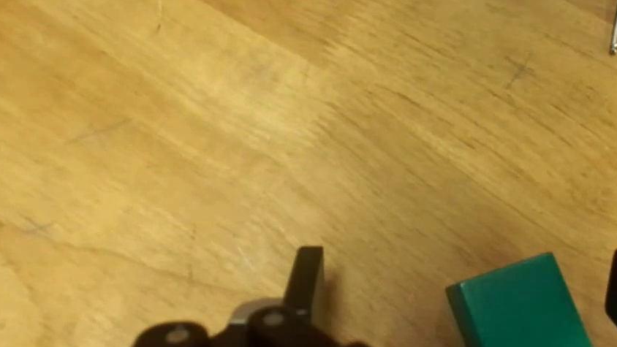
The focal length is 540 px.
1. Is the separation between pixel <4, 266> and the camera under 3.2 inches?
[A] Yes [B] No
B
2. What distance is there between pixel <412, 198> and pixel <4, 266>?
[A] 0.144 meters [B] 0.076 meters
A
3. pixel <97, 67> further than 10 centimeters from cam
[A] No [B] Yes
B
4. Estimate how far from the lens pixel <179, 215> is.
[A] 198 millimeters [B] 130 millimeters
A
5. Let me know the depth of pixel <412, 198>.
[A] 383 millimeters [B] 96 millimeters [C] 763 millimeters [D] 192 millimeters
D
